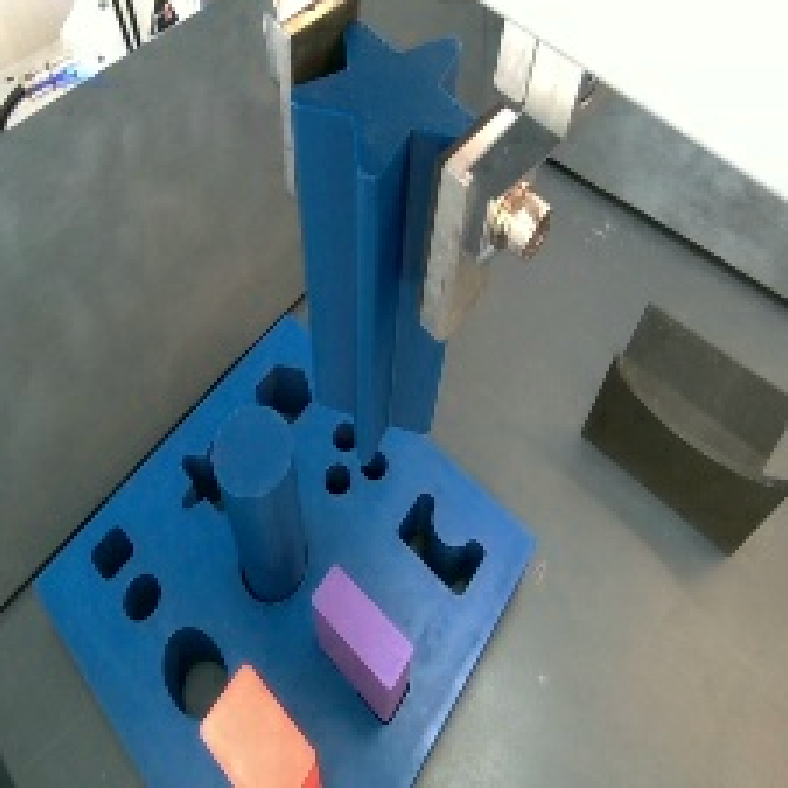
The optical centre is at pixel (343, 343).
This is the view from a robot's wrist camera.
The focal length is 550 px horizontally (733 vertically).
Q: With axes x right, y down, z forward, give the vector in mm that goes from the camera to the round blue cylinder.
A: (-44, 43, 269)
